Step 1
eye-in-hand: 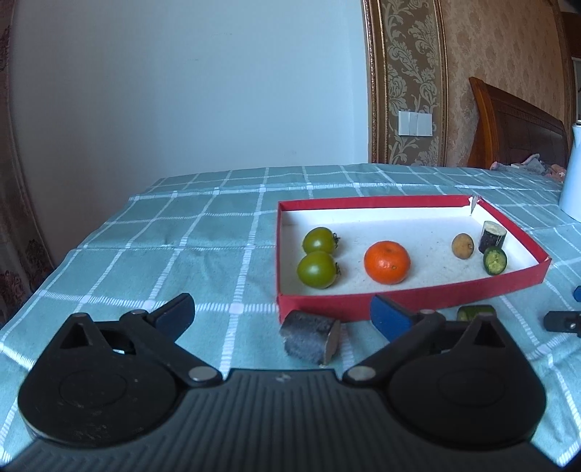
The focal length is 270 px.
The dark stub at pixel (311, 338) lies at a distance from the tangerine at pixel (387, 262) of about 10.9 cm.
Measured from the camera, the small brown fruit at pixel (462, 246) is 26.1 cm away.
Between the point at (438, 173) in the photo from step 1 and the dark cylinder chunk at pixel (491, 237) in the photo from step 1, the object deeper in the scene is the point at (438, 173) in the photo from step 1.
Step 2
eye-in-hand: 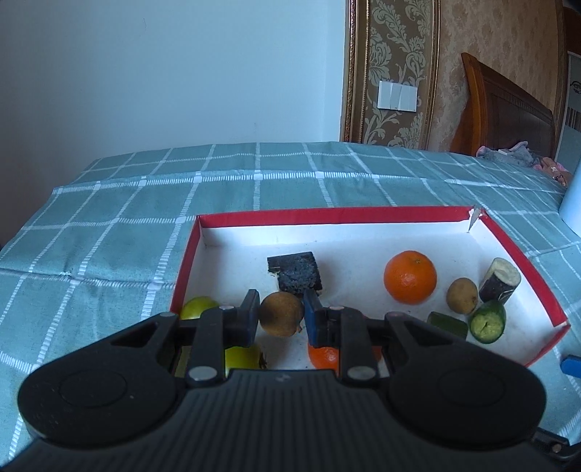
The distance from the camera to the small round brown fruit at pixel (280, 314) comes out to 13.6 cm.
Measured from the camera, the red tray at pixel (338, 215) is 25.4 cm away.
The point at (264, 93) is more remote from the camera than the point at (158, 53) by 16.0 cm.
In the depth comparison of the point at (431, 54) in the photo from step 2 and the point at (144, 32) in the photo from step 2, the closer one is the point at (144, 32) in the photo from step 2.
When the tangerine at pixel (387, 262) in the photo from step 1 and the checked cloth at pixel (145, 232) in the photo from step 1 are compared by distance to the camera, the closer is the tangerine.
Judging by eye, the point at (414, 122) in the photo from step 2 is 81.5 cm from the camera.
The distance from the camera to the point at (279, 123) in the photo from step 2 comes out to 75.7 cm.
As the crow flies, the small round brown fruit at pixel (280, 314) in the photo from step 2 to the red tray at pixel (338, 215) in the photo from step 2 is 14.2 cm.
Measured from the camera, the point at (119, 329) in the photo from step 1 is 8.0 cm away.
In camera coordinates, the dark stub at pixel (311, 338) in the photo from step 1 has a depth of 16.3 cm.
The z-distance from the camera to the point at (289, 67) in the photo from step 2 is 67.0 cm.
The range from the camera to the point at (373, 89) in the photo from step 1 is 75.6 cm.
